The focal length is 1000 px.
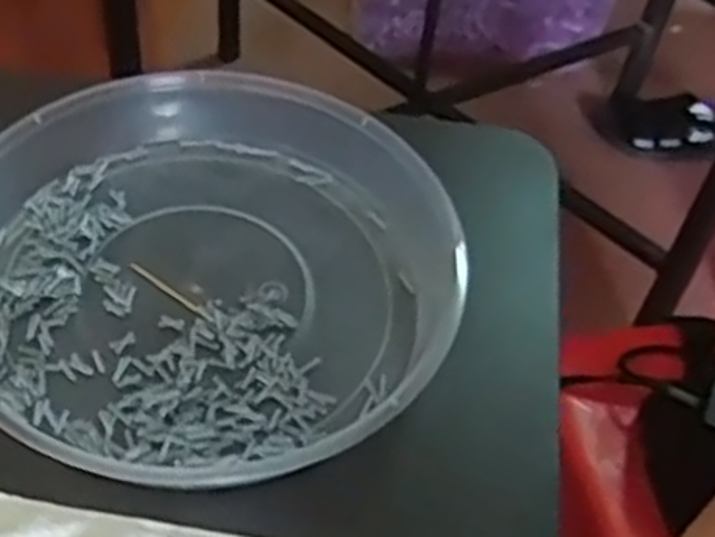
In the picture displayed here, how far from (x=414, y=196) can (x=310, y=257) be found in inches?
2.26

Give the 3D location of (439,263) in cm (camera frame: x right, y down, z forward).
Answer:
(3.5, -0.2, 47.0)

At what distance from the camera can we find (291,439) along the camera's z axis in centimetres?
41.4

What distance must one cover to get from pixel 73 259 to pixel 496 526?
9.53 inches

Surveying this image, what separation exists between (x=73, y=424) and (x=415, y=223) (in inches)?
7.37

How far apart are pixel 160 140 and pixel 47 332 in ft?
0.45

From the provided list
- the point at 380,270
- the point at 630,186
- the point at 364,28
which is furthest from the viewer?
the point at 364,28

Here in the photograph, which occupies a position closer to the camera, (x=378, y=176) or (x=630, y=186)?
(x=378, y=176)

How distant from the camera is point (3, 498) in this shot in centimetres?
38.2

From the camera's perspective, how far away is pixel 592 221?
53.24 inches

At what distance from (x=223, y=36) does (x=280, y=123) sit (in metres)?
1.30

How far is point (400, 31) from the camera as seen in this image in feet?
6.08

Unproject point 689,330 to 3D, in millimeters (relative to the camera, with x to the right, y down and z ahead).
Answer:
(255, 49, 840)

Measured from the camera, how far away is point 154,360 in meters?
0.43

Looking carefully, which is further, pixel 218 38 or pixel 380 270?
pixel 218 38

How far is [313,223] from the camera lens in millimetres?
501

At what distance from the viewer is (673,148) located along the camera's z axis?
66.46 inches

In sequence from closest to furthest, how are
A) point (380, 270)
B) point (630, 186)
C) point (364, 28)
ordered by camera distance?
point (380, 270) < point (630, 186) < point (364, 28)

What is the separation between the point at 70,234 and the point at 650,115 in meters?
1.39

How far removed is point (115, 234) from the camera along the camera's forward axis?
481 millimetres

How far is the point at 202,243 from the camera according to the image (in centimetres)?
48.4

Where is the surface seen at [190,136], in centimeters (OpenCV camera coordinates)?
(-9.1, -7.2, 53.2)
